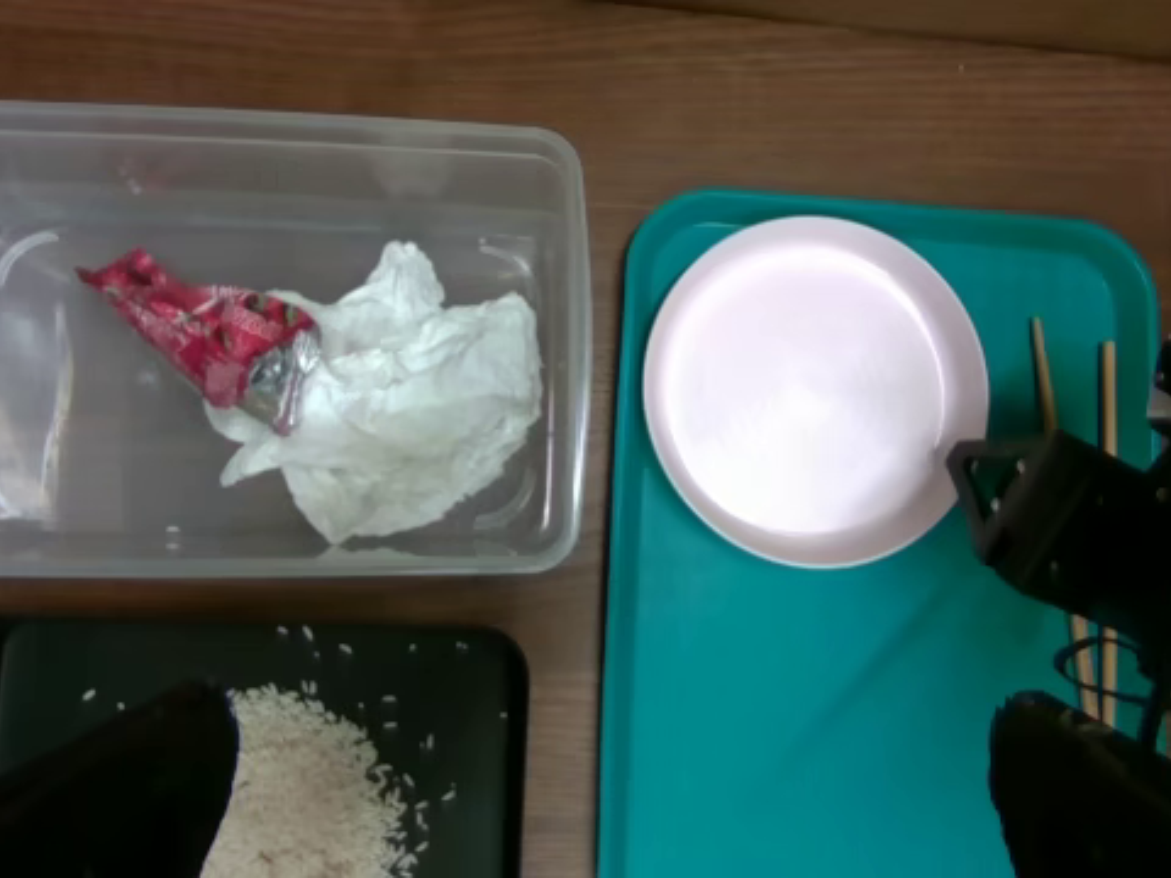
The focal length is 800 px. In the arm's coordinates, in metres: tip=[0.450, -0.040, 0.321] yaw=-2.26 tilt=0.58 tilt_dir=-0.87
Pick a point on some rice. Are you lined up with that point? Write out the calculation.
Rice: at (313, 818)
Going straight down, the gripper lands at: (541, 575)
Offset right in the picture ≈ -0.109 m
Offset up in the picture ≈ -0.119 m
Picture right, in the arm's axes = (cos(yaw), sin(yaw)) = (cos(-2.26), sin(-2.26)) = (-0.636, -0.772)
Picture up, in the arm's axes = (-sin(yaw), cos(yaw)) = (0.772, -0.636)
Move = offset right × picture right + offset up × picture up = -0.109 × (-0.636, -0.772) + (-0.119) × (0.772, -0.636) = (-0.023, 0.160) m
New position = tip + move = (0.450, -0.040) + (-0.023, 0.160) = (0.427, 0.120) m
Distance to move = √((-0.023)² + 0.160²) = 0.162 m
Lined up (within 0.02 m)? 0.162 ≥ 0.02, so no
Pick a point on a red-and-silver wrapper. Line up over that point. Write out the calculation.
Red-and-silver wrapper: at (232, 337)
Going straight down, the gripper lands at: (541, 575)
Offset right in the picture ≈ -0.144 m
Offset up in the picture ≈ 0.108 m
Picture right, in the arm's axes = (cos(yaw), sin(yaw)) = (cos(-2.26), sin(-2.26)) = (-0.636, -0.772)
Picture up, in the arm's axes = (-sin(yaw), cos(yaw)) = (0.772, -0.636)
Move = offset right × picture right + offset up × picture up = -0.144 × (-0.636, -0.772) + 0.108 × (0.772, -0.636) = (0.175, 0.042) m
New position = tip + move = (0.450, -0.040) + (0.175, 0.042) = (0.625, 0.002) m
Distance to move = √(0.175² + 0.042²) = 0.180 m
Lined up to begin with (within 0.02 m)? 0.180 ≥ 0.02, so no
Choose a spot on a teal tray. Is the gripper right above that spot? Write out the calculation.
Teal tray: at (806, 684)
Going straight down, the gripper lands at: (541, 575)
Offset right in the picture ≈ 0.141 m
Offset up in the picture ≈ -0.056 m
Picture right, in the arm's axes = (cos(yaw), sin(yaw)) = (cos(-2.26), sin(-2.26)) = (-0.636, -0.772)
Picture up, in the arm's axes = (-sin(yaw), cos(yaw)) = (0.772, -0.636)
Move = offset right × picture right + offset up × picture up = 0.141 × (-0.636, -0.772) + (-0.056) × (0.772, -0.636) = (-0.133, -0.073) m
New position = tip + move = (0.450, -0.040) + (-0.133, -0.073) = (0.317, -0.113) m
Distance to move = √((-0.133)² + (-0.073)²) = 0.152 m
Lined up (within 0.02 m)? 0.152 ≥ 0.02, so no
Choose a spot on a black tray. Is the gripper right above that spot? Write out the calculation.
Black tray: at (10, 669)
Going straight down, the gripper lands at: (541, 575)
Offset right in the picture ≈ -0.260 m
Offset up in the picture ≈ -0.048 m
Picture right, in the arm's axes = (cos(yaw), sin(yaw)) = (cos(-2.26), sin(-2.26)) = (-0.636, -0.772)
Picture up, in the arm's axes = (-sin(yaw), cos(yaw)) = (0.772, -0.636)
Move = offset right × picture right + offset up × picture up = -0.260 × (-0.636, -0.772) + (-0.048) × (0.772, -0.636) = (0.128, 0.231) m
New position = tip + move = (0.450, -0.040) + (0.128, 0.231) = (0.578, 0.191) m
Distance to move = √(0.128² + 0.231²) = 0.264 m
Lined up (within 0.02 m)? 0.264 ≥ 0.02, so no
